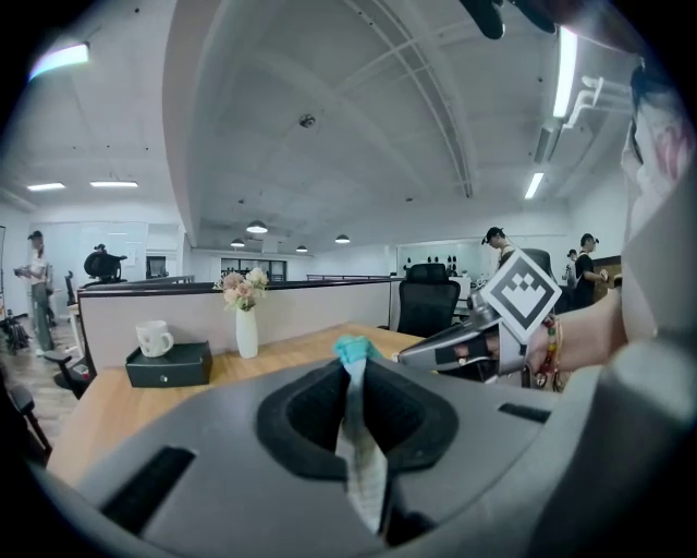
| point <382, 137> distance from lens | 8.0 ft. |
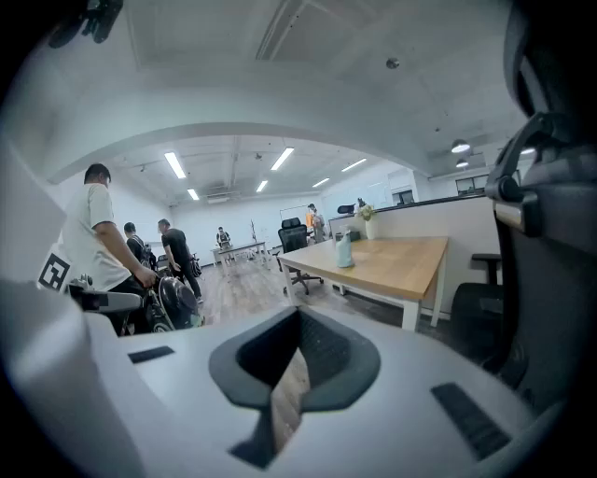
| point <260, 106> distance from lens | 4.0 ft. |
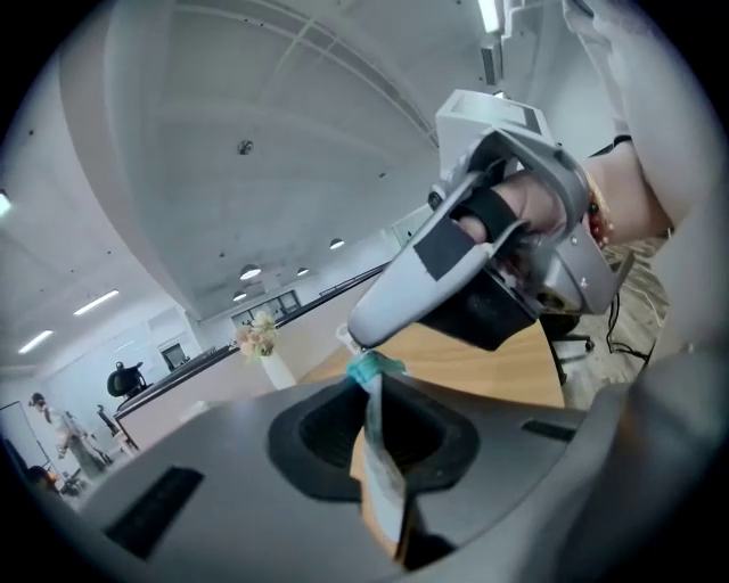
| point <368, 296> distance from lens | 0.3 ft. |
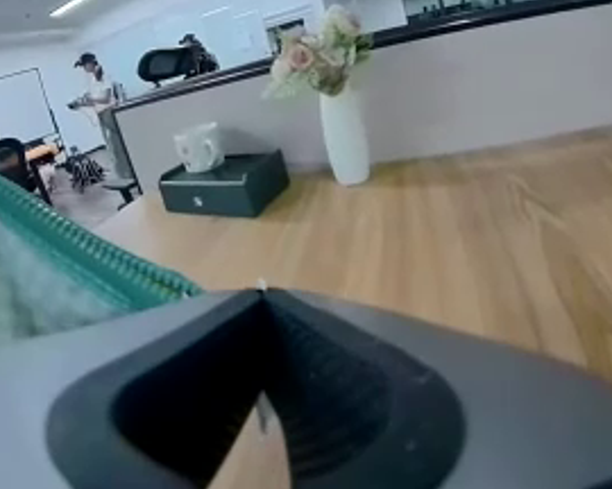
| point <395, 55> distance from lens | 1.8 ft. |
